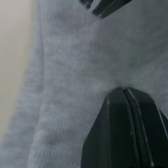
d(the socks seen at (60, 60), pixel (82, 71)) (millimeters) = 11
point-to-point distance pixel (77, 43)–pixel (149, 85) (millimeters) = 37
deeper object, pixel (136, 102) vs the socks seen at (60, 60) = socks seen at (60, 60)
pixel (77, 43) depth beyond pixel (145, 163) (millimeters) = 45
pixel (149, 85) depth from viewpoint (millimeters) = 93
pixel (82, 71) distance from lens (millimeters) = 98
